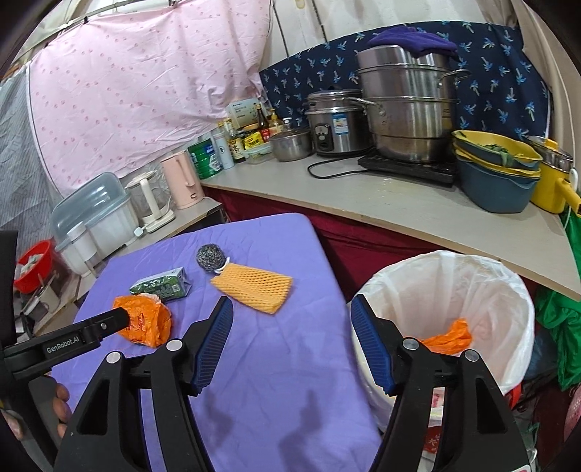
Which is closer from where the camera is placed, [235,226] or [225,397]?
[225,397]

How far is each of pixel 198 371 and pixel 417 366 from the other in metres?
0.077

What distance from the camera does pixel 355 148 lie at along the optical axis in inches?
29.19

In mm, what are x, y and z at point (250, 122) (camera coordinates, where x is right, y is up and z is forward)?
(-242, 702, 1145)

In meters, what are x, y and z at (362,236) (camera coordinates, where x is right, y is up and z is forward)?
(0.160, 0.018, 0.499)

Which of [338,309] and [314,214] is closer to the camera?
[338,309]

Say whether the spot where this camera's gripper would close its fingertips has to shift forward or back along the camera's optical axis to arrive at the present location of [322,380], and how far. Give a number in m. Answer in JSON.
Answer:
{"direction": "forward", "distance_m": 0.091}

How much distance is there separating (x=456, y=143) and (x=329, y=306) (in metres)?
0.442

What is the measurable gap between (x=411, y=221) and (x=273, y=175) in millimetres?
527

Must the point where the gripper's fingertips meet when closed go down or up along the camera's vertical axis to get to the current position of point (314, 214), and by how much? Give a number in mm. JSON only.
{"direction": "up", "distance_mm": 109}

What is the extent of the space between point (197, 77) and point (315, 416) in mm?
1347

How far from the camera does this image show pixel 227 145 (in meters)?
1.015

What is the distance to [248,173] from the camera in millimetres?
877

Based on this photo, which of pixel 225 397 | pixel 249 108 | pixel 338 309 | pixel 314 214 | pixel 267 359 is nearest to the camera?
pixel 225 397

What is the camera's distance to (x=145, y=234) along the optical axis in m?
0.771

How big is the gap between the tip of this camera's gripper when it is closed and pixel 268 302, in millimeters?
193

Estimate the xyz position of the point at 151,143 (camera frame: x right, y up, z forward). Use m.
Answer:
(-0.666, 0.476, 0.835)

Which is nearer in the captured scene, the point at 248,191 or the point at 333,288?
the point at 333,288

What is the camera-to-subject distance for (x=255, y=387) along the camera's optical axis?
8.80 inches

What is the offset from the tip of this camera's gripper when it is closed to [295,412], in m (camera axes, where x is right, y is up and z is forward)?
(0.003, -0.144, 0.063)

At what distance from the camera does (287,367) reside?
9.53 inches

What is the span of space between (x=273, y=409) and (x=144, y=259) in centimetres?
51.0

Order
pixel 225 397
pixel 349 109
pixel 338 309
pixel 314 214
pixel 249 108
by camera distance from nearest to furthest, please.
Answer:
1. pixel 225 397
2. pixel 338 309
3. pixel 314 214
4. pixel 349 109
5. pixel 249 108

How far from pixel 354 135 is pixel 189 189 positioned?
693mm

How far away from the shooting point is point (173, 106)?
32.76 inches

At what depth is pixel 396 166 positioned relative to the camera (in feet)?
1.672

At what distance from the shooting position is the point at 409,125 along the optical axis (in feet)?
1.402
